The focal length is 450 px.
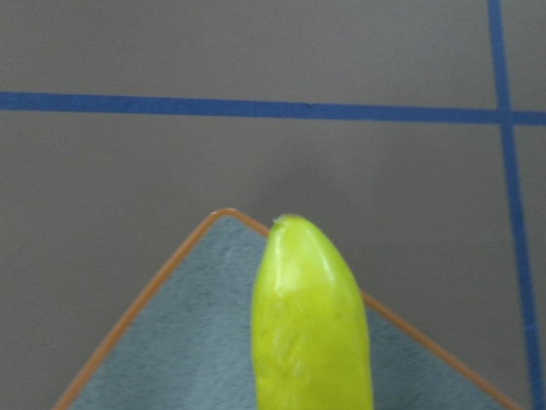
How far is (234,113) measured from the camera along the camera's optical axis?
272mm

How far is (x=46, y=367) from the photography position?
23.9cm

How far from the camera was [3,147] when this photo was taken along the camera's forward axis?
0.249m

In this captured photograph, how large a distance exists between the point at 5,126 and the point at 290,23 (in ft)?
0.576

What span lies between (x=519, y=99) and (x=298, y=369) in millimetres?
256

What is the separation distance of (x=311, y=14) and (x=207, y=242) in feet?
0.568

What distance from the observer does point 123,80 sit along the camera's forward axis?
10.39 inches

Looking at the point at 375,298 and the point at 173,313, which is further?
the point at 375,298

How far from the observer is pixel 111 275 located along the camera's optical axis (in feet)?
0.819

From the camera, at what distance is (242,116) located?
27.3 cm

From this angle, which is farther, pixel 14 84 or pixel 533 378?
pixel 533 378

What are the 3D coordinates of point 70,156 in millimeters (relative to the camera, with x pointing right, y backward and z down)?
(-112, -254, -27)

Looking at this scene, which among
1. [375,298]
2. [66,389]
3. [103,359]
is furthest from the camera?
[375,298]

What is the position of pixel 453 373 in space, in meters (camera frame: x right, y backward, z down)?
(0.086, -0.212, 0.080)

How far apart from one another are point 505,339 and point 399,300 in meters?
0.076

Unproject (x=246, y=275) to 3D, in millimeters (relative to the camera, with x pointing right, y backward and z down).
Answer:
(-12, -202, 32)

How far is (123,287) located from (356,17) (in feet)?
0.720

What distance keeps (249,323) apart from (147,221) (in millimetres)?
91

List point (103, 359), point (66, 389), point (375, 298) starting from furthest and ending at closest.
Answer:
point (375, 298)
point (66, 389)
point (103, 359)

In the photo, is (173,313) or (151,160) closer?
(173,313)

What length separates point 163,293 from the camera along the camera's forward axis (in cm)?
19.3

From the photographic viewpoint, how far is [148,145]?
0.858ft

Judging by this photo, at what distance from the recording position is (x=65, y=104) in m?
0.257
